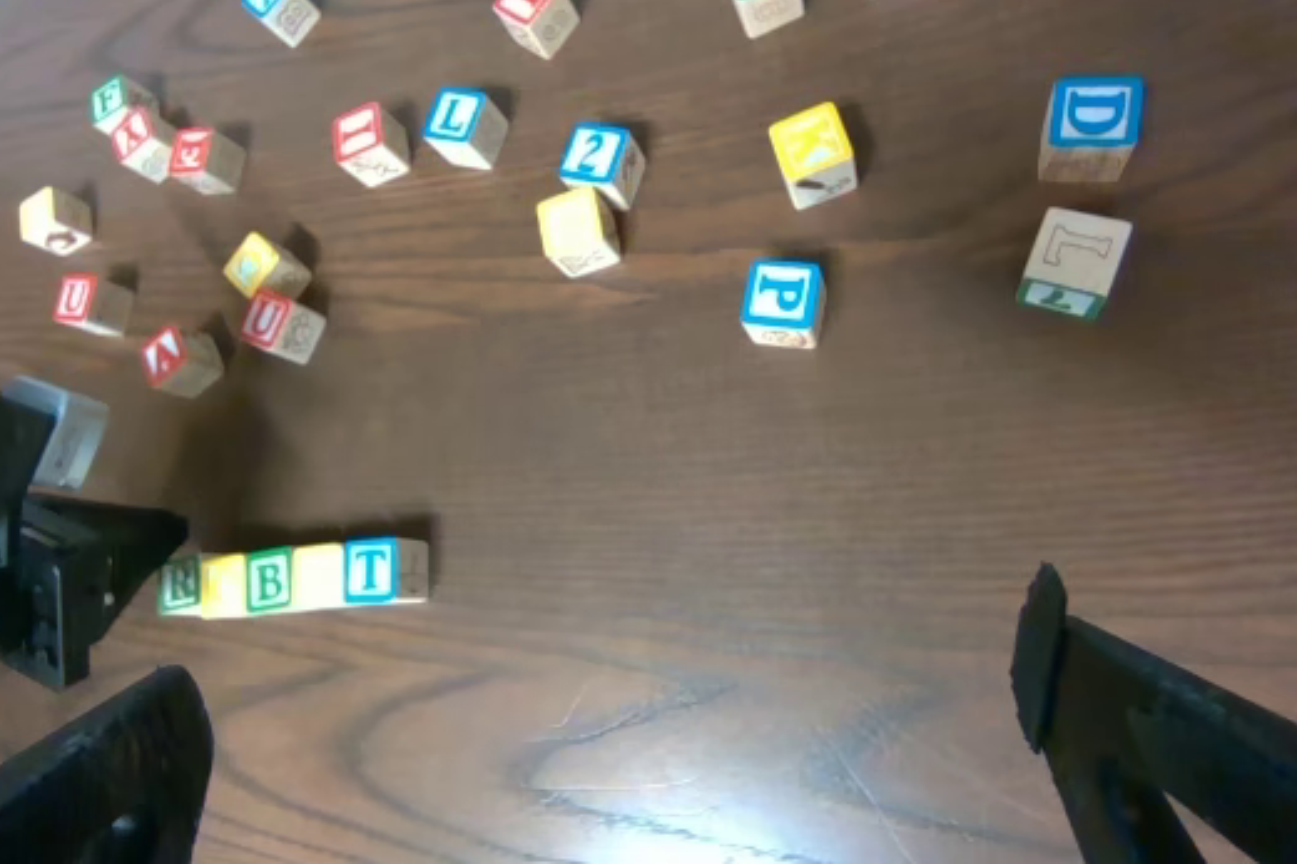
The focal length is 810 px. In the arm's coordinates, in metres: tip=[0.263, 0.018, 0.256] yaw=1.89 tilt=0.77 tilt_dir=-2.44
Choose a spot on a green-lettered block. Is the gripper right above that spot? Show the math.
Green-lettered block: pixel (182, 583)
Going straight down, the gripper lands at: (812, 662)
Error right in the image ≈ -0.318 m
Error up in the image ≈ 0.033 m
Image right, in the arm's axes = (cos(yaw), sin(yaw)) = (cos(1.89), sin(1.89)) = (-0.314, 0.949)
Image up, in the arm's axes = (-sin(yaw), cos(yaw)) = (-0.949, -0.314)
Move = error right * image right + error up * image up = -0.318 * (-0.314, 0.949) + 0.033 * (-0.949, -0.314) = (0.069, -0.312) m
Target = tip + move = (0.263, 0.018) + (0.069, -0.312) = (0.332, -0.294) m
Length of the move = sqrt(0.069^2 + (-0.312)^2) = 0.320 m
Lined up (within 0.02 m)? 0.320 >= 0.02, so no
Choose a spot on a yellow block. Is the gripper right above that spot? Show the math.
Yellow block: pixel (322, 573)
Going straight down, the gripper lands at: (812, 662)
Error right in the image ≈ -0.227 m
Error up in the image ≈ 0.037 m
Image right, in the arm's axes = (cos(yaw), sin(yaw)) = (cos(1.89), sin(1.89)) = (-0.314, 0.949)
Image up, in the arm's axes = (-sin(yaw), cos(yaw)) = (-0.949, -0.314)
Move = error right * image right + error up * image up = -0.227 * (-0.314, 0.949) + 0.037 * (-0.949, -0.314) = (0.036, -0.227) m
Target = tip + move = (0.263, 0.018) + (0.036, -0.227) = (0.299, -0.209) m
Length of the move = sqrt(0.036^2 + (-0.227)^2) = 0.230 m
Lined up (within 0.02 m)? 0.230 >= 0.02, so no
